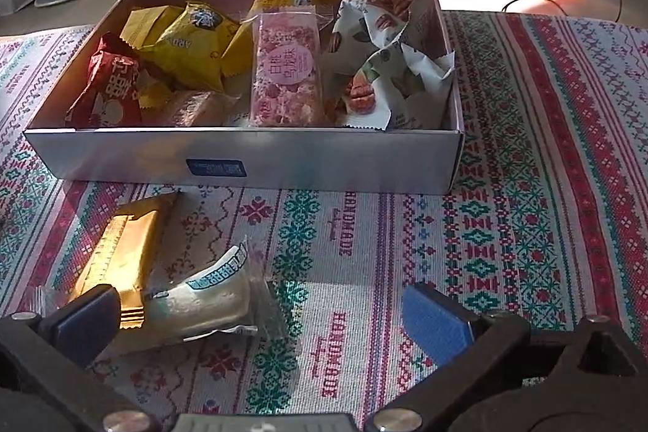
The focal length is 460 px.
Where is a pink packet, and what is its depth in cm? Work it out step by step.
Position in the image: (287, 97)
Endpoints: (254, 66), (317, 66)
Span in the image = 317 − 254 = 63 px
Physical span ≈ 3.5 cm
Depth = focal length × physical span / span in the image = 460 × 3.5 / 63 = 25.6 cm
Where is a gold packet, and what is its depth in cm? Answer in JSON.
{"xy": [118, 261], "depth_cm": 20.3}
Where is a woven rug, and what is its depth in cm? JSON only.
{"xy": [595, 194], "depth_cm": 20.6}
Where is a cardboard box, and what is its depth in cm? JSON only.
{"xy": [324, 158], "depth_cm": 22.3}
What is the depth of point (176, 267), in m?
0.229
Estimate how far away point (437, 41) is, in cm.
25.6
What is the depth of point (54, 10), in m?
1.253
